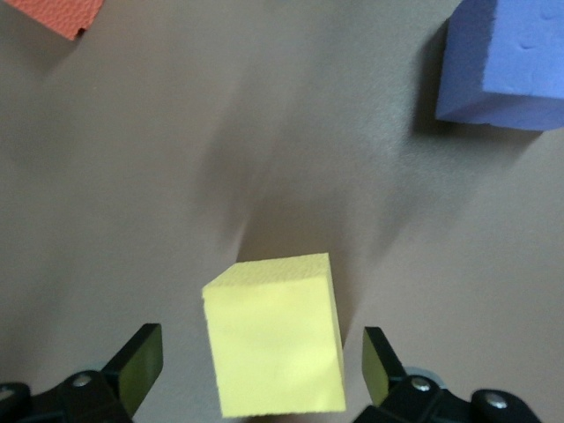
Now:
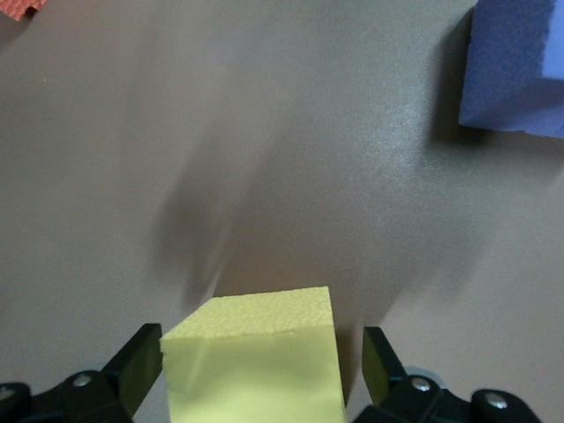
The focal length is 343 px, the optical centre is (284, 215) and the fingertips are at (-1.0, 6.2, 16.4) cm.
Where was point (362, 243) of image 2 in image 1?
[355, 218]
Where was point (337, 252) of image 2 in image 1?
[336, 225]
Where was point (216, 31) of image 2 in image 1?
[234, 43]
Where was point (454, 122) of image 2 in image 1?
[431, 116]
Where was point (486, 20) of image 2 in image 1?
[455, 34]
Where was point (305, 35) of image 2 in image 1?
[307, 46]
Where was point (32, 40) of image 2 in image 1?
[82, 55]
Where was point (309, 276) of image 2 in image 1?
[313, 244]
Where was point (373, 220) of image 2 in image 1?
[364, 199]
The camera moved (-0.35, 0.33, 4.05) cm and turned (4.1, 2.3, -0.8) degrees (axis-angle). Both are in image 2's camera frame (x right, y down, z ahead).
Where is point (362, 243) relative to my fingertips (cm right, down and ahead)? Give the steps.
Match in image 1: (355, 218)
Lens distortion: small
Corrected for the turn = (355, 218) rotated by (-4.1, -2.3, 0.8) degrees = (341, 243)
Disparity in x = 341 - 362 = -21 px
Pixels from centre = 341 - 284 = 57 px
Depth = (focal length × move right - pixels from centre × move ahead) / disparity = (343 × (-0.35) - 57 × 4.05) / (-21) = (-120.05 - 230.85) / (-21) = -350.9 / (-21) = 16.7 cm
Right of the camera = (x - centre x) × depth / focal length = (362 - 284) × 16.7 / 343 = 3.8 cm
Down from the camera = (y - centre y) × depth / focal length = (243 - 215) × 16.7 / 343 = 1.4 cm
From the fingertips = (right, down, depth) - fingertips = (3.8, 1.4, 16.7) - (-1.0, 6.2, 16.4) = (4.8, -4.8, 0.3) cm
Would the fingertips close on that exact spot? no
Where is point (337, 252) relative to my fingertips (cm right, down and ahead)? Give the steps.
Match in image 1: (336, 225)
Lens distortion: small, but the parallax is too slight for a reliable depth
Depth ≈ 16.9 cm
Right of the camera = (x - centre x) × depth / focal length = (337 - 284) × 16.9 / 343 = 2.6 cm
Down from the camera = (y - centre y) × depth / focal length = (252 - 215) × 16.9 / 343 = 1.8 cm
From the fingertips = (right, down, depth) - fingertips = (2.6, 1.8, 16.9) - (-1.0, 6.2, 16.4) = (3.6, -4.4, 0.5) cm
Would the fingertips close on that exact spot? no
